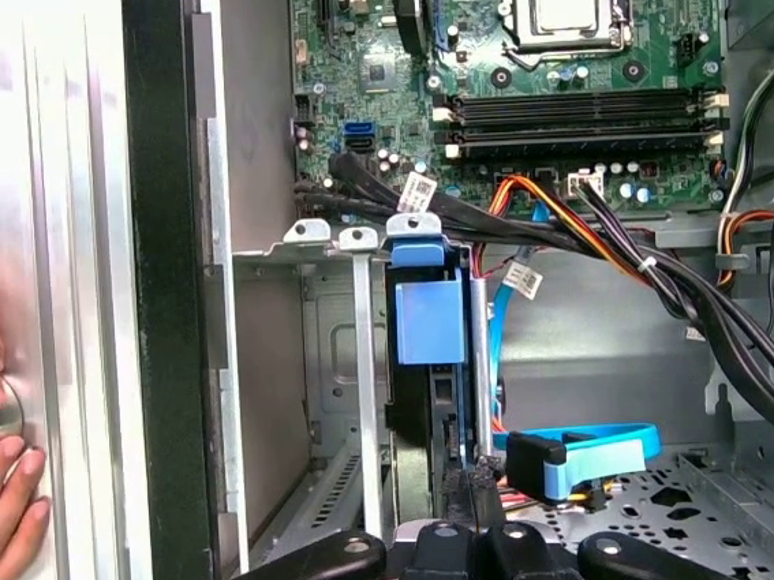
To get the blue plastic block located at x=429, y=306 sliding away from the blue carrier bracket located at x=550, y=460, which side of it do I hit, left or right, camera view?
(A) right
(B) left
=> A
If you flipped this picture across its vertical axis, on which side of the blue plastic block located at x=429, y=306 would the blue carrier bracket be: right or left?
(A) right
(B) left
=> B
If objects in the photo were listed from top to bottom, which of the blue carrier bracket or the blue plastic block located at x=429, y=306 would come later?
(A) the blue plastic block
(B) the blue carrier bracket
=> B
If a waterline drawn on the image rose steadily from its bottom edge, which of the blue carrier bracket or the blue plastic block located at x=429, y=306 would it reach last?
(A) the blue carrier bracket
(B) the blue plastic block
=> B
